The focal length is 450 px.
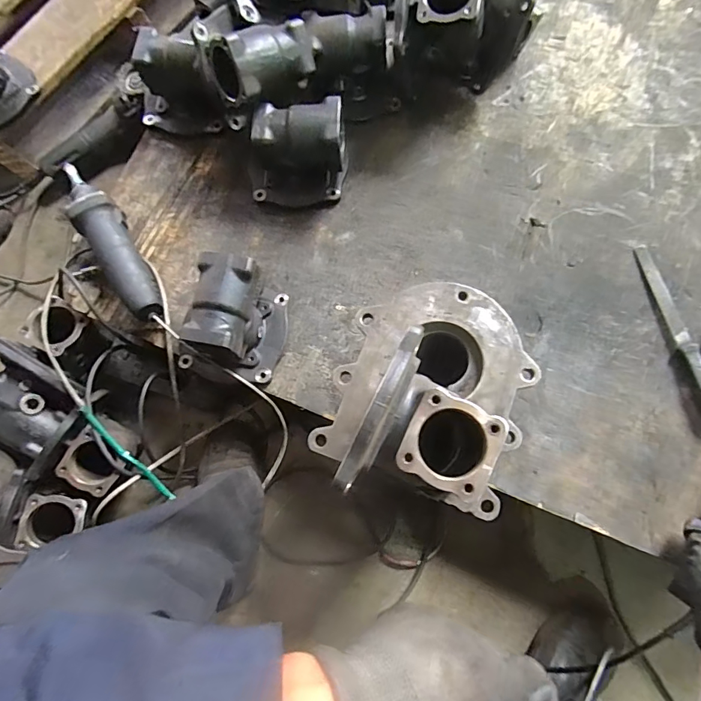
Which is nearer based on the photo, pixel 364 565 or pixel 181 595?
pixel 181 595

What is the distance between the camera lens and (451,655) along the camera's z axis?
0.240m

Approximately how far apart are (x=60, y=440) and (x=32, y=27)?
0.840 metres

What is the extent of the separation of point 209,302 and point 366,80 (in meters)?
0.453

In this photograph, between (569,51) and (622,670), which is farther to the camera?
(569,51)

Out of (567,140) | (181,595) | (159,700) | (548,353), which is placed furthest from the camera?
(567,140)

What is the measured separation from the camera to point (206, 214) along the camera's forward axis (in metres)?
0.725

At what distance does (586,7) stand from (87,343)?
1019mm

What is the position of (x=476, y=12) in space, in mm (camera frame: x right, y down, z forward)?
(165, -441, 580)

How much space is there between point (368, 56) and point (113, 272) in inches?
19.54

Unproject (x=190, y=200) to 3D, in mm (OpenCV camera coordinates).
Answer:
(-262, -245, 729)

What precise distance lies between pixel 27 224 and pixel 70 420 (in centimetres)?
52.1

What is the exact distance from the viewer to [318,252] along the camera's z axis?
0.691 m

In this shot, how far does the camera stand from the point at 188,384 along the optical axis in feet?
2.504

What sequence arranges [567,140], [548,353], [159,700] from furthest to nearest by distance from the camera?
[567,140]
[548,353]
[159,700]

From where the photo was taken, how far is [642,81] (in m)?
0.723

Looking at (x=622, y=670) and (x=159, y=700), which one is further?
(x=622, y=670)

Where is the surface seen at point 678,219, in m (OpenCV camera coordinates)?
(0.492, -0.196, 0.667)

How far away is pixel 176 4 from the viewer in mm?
1008

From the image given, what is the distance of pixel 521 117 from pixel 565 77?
0.348 ft

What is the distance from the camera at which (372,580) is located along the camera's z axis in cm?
65.4

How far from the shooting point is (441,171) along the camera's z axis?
708mm

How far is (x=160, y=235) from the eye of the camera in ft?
2.347
